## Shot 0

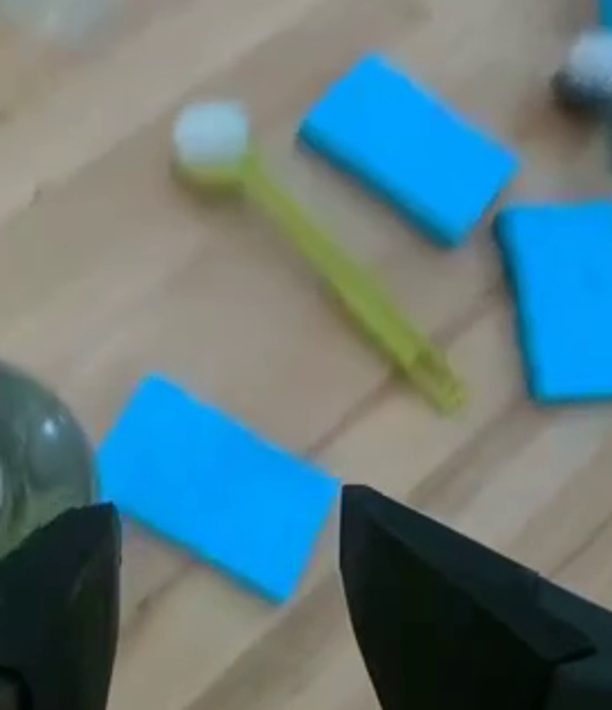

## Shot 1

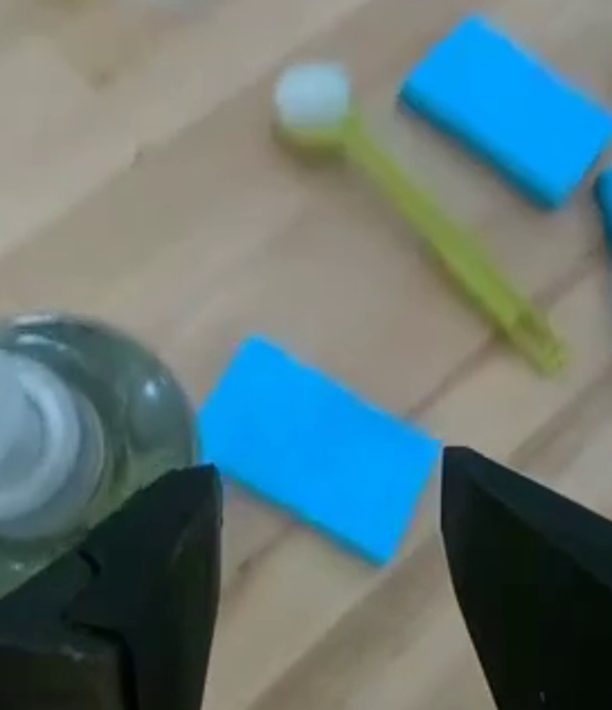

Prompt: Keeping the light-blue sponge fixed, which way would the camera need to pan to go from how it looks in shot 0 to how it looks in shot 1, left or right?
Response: Left.

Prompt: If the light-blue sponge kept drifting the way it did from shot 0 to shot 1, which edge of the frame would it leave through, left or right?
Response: Right.

